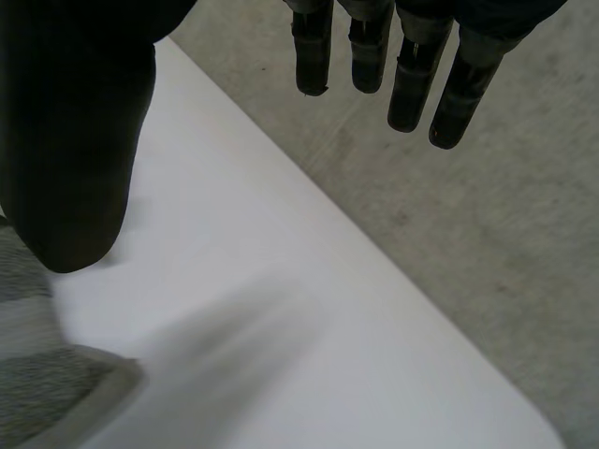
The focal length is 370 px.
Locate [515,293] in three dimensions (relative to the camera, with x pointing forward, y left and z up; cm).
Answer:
(60.7, -36.3, -11.9)

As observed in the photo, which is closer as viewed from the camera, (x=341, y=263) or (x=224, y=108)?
(x=341, y=263)

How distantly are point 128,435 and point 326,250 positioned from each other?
397mm

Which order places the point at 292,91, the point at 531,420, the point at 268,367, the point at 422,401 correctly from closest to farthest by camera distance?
1. the point at 268,367
2. the point at 422,401
3. the point at 531,420
4. the point at 292,91

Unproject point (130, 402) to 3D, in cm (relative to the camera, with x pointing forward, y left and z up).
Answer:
(27.0, 12.2, -13.4)

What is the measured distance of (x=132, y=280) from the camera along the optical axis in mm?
349

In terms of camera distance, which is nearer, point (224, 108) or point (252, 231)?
point (252, 231)

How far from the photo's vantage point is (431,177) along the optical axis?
2.105 feet

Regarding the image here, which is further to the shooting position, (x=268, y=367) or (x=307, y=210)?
(x=307, y=210)

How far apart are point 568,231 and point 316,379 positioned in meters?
0.45

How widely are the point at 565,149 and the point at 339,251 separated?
37.0 centimetres

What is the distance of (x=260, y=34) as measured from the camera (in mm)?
759

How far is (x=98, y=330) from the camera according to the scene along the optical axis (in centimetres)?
29.6

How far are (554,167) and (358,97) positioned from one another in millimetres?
337

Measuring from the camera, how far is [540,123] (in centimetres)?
54.7

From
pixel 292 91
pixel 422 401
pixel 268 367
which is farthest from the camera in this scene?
pixel 292 91

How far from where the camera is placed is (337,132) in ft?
2.34

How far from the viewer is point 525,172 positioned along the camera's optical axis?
0.57 m

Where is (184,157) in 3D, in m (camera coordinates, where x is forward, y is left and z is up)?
(0.560, 0.169, 0.097)

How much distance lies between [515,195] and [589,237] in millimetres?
115

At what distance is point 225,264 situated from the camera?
43.6 cm

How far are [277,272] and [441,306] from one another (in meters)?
0.35

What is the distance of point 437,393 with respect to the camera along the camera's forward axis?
1.632 feet
